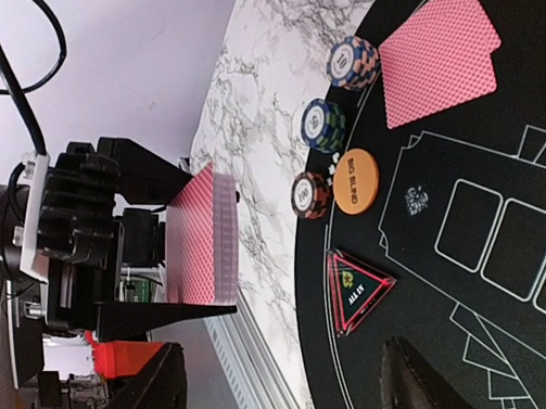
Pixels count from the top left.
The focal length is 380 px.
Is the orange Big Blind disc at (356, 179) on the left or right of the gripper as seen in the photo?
right
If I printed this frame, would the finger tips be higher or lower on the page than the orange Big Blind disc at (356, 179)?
lower
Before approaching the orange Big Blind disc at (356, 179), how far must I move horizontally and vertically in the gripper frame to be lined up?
right 56 mm; down 38 mm
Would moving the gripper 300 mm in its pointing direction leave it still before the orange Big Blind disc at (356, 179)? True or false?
false
